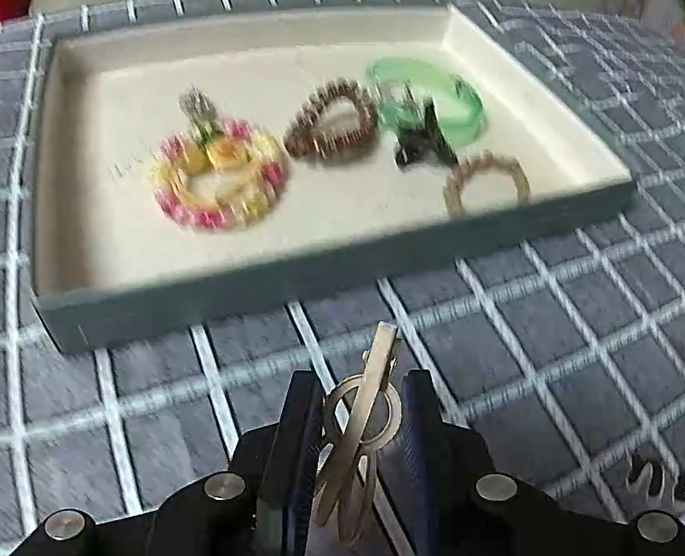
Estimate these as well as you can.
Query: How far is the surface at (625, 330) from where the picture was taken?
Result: 22.1cm
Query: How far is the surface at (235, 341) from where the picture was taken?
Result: 19.3cm
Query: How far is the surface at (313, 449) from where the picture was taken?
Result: 9.8cm
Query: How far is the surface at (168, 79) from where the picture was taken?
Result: 29.5cm
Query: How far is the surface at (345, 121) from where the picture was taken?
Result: 28.3cm
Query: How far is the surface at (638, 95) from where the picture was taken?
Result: 38.9cm
